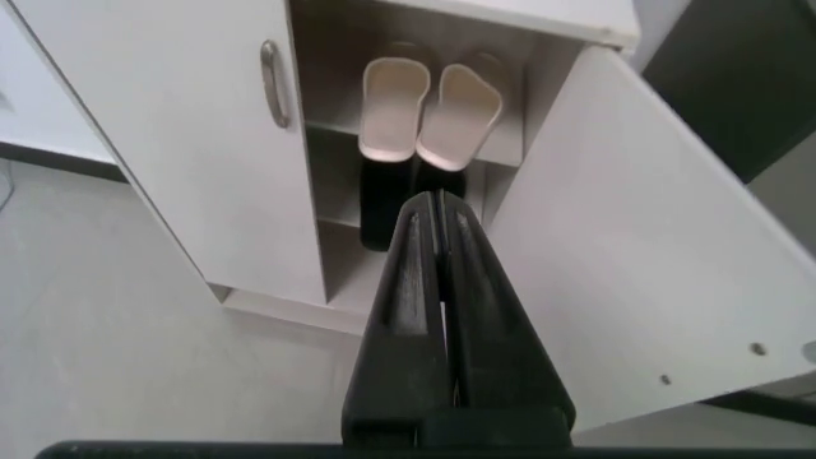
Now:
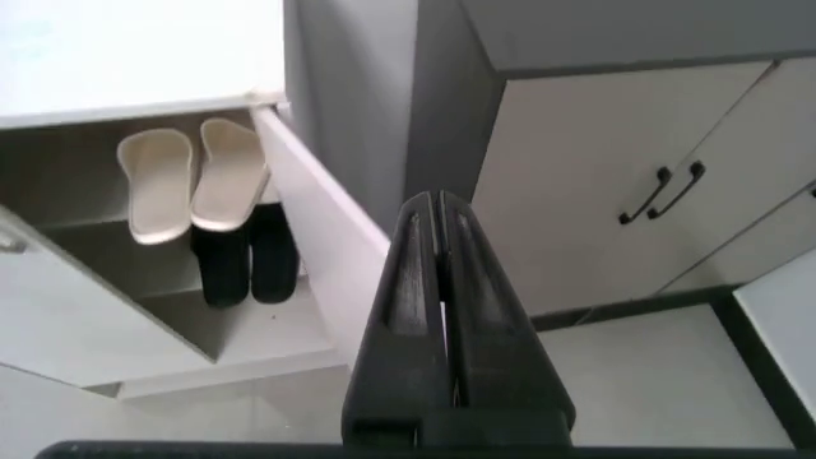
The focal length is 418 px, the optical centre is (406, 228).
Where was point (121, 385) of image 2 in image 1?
[233, 292]
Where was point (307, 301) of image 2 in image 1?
hidden
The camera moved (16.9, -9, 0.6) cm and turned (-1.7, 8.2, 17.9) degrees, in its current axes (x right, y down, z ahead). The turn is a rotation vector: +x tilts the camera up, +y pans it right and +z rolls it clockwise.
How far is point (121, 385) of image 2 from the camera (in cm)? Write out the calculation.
Match in image 1: (233, 292)
Lens distortion: small
Without the rotation = (233, 292) rotated by (1.7, -8.2, -17.9) degrees = (189, 346)
Shift in x = 189 − 121 = 68 px
Pixels from centre = 189 − 406 = -217 px
Depth = (focal length × move right − pixels from centre × move ahead) / shift = (418 × 16.9 − (-217) × 0.6) / 68 = (7064.2 − (-130.2)) / 68 = 7194.4 / 68 = 105.8 cm
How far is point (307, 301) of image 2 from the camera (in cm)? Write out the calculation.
Match in image 1: hidden, so can't triangulate
Estimated depth ≈ 100.9 cm
